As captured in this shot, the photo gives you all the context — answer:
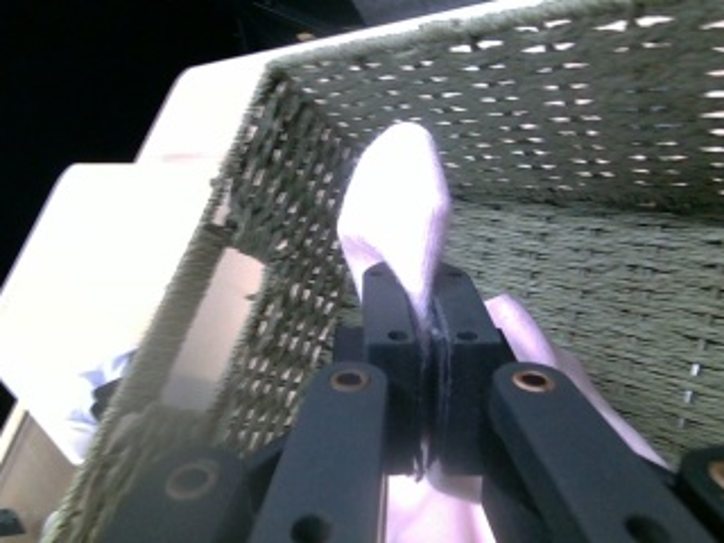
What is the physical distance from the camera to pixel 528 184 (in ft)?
0.832

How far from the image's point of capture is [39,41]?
113.5 centimetres

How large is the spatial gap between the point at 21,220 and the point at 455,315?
4.468ft

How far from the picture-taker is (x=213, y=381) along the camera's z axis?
0.273 m

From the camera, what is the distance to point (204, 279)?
0.752 feet

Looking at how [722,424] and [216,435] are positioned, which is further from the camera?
[216,435]

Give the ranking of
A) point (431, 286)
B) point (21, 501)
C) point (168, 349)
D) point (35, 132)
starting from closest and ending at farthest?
point (431, 286)
point (168, 349)
point (21, 501)
point (35, 132)

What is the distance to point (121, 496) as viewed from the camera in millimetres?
217

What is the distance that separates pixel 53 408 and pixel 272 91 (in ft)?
0.902

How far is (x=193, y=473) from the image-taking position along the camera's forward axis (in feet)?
0.190

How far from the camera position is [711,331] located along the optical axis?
0.619 ft

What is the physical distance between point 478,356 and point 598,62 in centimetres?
12.8

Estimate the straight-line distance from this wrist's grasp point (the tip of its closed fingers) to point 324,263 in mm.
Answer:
177

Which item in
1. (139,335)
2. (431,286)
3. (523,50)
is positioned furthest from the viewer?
(139,335)

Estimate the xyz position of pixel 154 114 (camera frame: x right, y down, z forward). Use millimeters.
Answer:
(-574, -437, 1359)

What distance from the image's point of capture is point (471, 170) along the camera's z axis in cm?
26.4

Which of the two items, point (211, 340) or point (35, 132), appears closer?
point (211, 340)

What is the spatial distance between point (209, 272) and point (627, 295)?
18.8 centimetres

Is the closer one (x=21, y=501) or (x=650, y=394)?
(x=650, y=394)

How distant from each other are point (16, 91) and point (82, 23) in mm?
233

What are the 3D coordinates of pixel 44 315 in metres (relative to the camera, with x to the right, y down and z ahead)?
(-0.314, 0.044, 0.485)

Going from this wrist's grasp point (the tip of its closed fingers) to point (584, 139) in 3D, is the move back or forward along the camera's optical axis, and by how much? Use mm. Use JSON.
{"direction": "forward", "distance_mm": 87}

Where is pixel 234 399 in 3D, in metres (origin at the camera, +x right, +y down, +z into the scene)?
(-0.066, 0.066, 0.253)

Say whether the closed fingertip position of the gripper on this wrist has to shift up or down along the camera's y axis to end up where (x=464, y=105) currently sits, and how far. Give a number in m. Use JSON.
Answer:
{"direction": "up", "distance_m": 0.080}

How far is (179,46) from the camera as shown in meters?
1.381

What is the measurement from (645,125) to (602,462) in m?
0.164

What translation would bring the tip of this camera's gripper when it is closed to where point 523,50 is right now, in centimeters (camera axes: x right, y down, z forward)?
(4.6, -8.4, 5.5)
